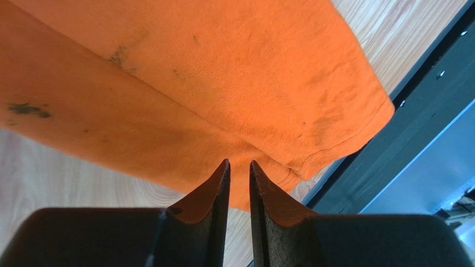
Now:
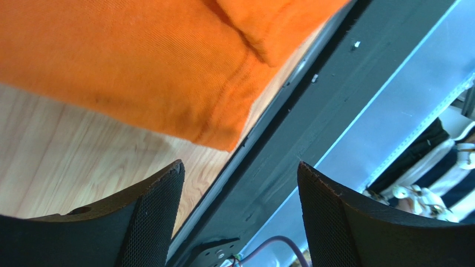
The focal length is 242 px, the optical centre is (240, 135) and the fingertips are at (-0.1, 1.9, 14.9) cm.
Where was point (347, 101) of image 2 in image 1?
[435, 115]
